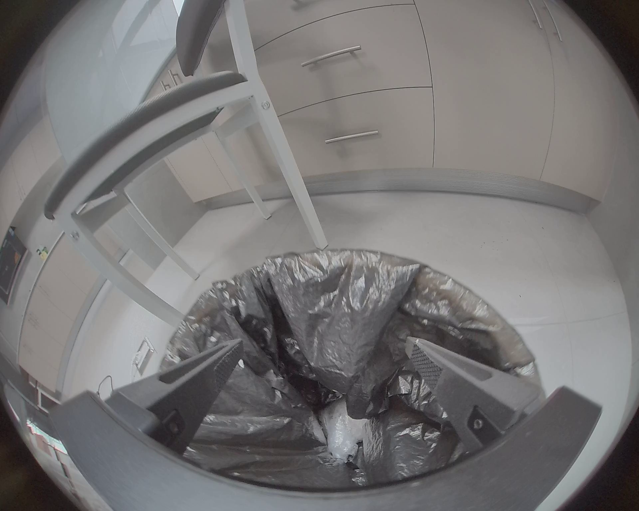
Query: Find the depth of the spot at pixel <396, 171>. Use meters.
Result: 0.508 meters.
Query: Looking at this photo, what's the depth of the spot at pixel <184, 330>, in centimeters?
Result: 9.7 centimeters.
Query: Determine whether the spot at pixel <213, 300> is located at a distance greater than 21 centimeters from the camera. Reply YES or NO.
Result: NO.
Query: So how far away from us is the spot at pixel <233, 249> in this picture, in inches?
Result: 24.0 inches.
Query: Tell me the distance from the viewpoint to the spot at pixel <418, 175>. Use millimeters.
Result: 487 millimeters.
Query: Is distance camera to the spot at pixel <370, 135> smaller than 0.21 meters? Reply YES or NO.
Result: NO.
